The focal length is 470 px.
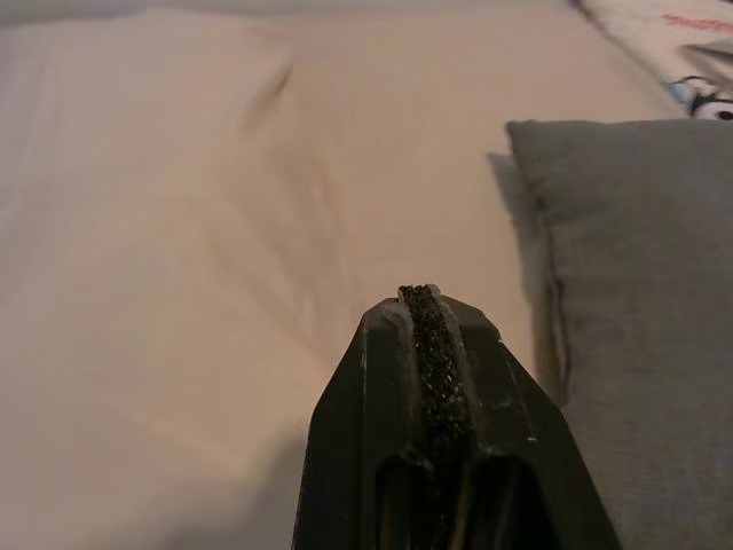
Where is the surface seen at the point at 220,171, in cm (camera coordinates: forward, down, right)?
(31.6, -6.7, -10.2)

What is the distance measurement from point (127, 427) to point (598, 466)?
0.270 m

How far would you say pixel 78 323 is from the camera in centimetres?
23.6

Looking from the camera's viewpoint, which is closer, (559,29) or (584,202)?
(584,202)

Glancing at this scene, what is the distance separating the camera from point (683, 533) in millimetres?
274

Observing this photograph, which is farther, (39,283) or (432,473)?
(39,283)

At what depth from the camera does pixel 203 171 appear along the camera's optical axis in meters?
0.312

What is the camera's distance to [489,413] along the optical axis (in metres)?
0.065

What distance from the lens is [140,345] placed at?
236 mm

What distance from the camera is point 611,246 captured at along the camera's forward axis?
0.373 metres

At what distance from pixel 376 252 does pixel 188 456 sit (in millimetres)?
296

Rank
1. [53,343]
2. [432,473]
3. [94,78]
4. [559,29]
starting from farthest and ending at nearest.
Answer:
[559,29], [94,78], [53,343], [432,473]

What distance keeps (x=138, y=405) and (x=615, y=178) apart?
1.321ft

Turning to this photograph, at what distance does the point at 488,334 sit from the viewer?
0.262ft

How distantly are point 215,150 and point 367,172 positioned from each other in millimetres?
258

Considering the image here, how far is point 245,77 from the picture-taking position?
16.24 inches

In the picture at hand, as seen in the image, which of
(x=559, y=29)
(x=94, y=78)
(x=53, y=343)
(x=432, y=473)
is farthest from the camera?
(x=559, y=29)

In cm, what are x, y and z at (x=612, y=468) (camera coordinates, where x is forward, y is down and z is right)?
(28.8, 12.1, 14.7)

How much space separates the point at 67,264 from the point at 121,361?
0.226ft

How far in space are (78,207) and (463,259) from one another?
33.6 cm

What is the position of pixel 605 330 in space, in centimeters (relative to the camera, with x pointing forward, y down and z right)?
(33.8, 4.3, 16.8)

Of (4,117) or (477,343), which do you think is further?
(4,117)

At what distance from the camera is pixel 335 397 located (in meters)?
0.072
